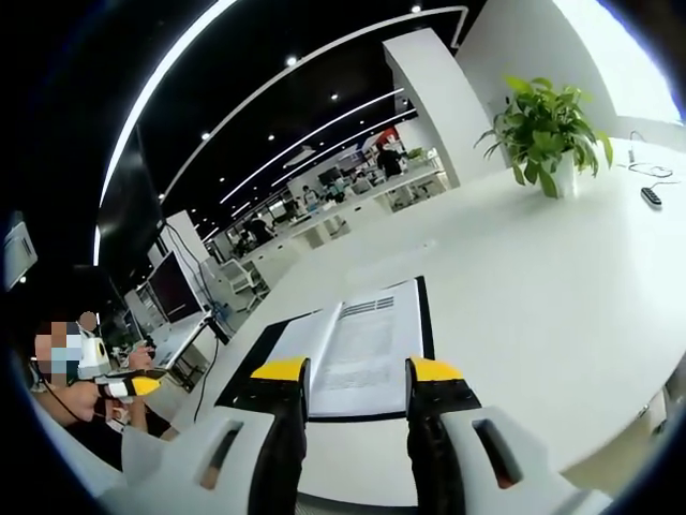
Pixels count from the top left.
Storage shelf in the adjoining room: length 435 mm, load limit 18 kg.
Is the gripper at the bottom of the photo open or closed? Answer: The gripper is open.
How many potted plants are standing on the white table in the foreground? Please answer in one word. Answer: One
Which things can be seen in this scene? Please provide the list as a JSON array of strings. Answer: ["white table", "open folder with printed pages", "potted plant", "computer monitor", "office chair", "people", "desks", "ceiling lights", "white pillar", "gripper with yellow-tipped jaws"]
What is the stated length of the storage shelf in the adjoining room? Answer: 435 mm
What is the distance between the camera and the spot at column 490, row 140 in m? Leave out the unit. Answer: 2.113
